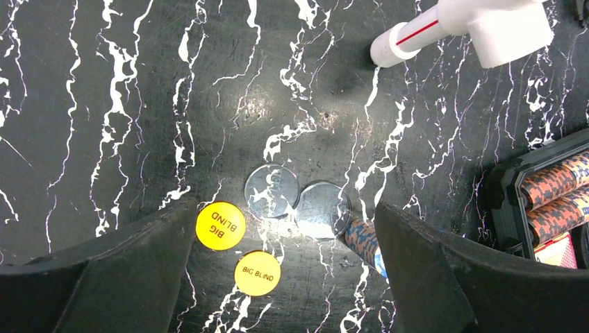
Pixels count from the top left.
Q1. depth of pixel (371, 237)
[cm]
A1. 28.8 cm

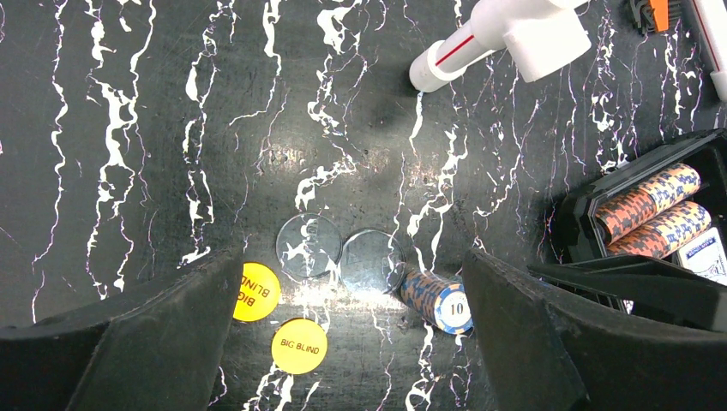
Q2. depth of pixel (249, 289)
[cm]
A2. 30.8 cm

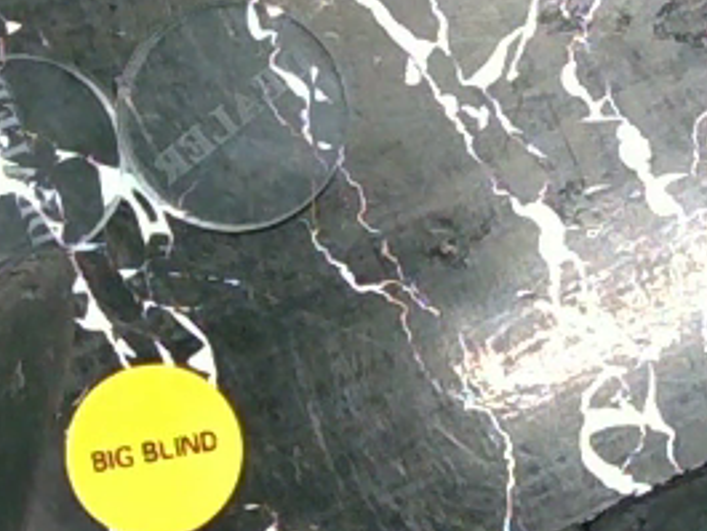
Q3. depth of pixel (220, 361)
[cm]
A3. 32.9 cm

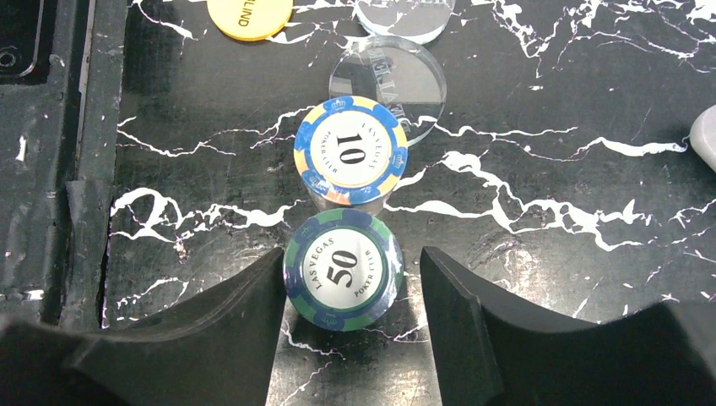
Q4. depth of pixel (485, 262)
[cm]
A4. 18.9 cm

